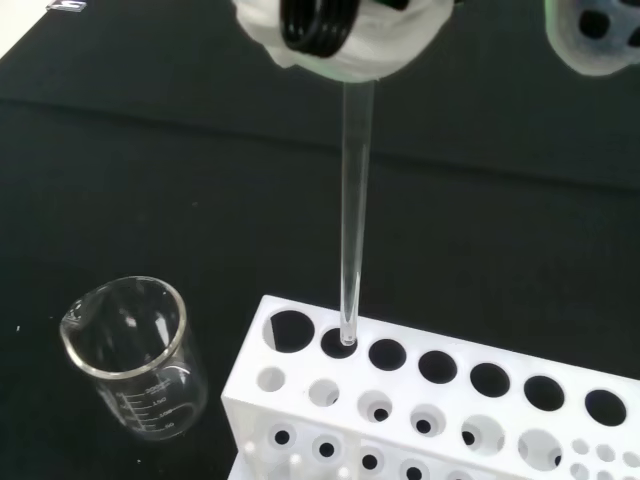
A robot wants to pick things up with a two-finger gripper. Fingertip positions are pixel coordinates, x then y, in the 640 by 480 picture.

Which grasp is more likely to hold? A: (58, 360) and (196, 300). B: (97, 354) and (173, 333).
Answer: A

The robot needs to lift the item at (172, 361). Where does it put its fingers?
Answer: [[65, 387], [205, 313]]

